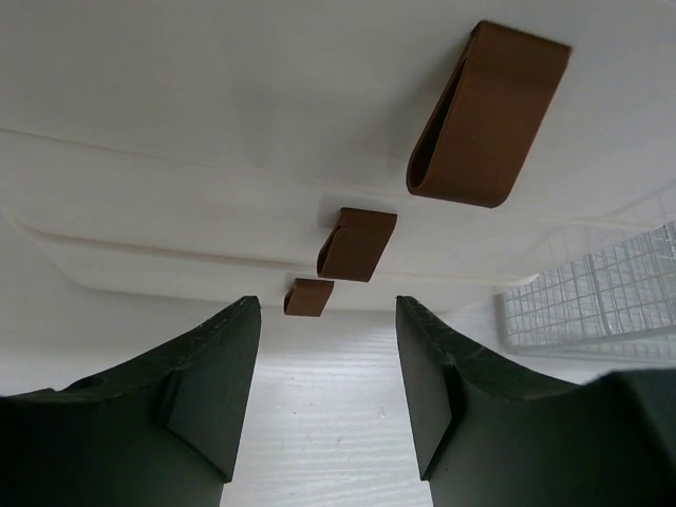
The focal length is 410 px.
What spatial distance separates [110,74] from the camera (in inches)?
3.22

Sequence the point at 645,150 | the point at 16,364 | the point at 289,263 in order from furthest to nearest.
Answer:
the point at 16,364, the point at 289,263, the point at 645,150

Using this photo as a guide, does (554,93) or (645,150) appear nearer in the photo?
(554,93)

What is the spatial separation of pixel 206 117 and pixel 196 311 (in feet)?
0.586

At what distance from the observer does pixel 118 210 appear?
0.140 metres

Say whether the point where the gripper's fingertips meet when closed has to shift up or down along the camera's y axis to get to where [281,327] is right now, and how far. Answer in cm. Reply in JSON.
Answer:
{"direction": "down", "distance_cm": 2.7}

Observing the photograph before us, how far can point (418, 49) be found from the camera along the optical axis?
0.075 meters

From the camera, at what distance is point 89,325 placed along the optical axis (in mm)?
231

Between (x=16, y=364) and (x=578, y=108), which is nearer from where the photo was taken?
(x=578, y=108)

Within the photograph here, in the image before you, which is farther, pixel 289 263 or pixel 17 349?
pixel 17 349

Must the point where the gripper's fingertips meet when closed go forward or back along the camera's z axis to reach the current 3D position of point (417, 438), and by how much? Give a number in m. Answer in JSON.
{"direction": "back", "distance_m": 0.041}

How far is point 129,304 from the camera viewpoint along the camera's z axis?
0.241 metres

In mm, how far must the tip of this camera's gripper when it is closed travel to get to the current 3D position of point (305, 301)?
75

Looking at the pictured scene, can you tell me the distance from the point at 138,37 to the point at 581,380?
0.362m

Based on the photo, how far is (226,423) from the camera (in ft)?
0.351

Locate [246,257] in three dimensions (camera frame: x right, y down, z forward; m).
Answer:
(-0.041, -0.001, 0.182)

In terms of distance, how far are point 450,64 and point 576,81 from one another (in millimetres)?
28

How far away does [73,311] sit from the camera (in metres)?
0.231

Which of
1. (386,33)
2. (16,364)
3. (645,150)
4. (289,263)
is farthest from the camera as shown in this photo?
(16,364)

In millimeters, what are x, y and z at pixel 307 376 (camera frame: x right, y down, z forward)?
(-21, 73, 259)

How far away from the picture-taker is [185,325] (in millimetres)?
246

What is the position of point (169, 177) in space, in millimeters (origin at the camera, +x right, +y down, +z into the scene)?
(-50, -24, 119)

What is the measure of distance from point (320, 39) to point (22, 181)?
104mm

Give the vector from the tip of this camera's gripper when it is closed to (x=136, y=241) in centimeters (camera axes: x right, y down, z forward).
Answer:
(-7.7, -2.4, 1.7)

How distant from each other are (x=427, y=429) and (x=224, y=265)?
0.395 ft

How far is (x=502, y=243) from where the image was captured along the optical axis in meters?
0.172

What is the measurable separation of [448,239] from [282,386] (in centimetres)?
14.5
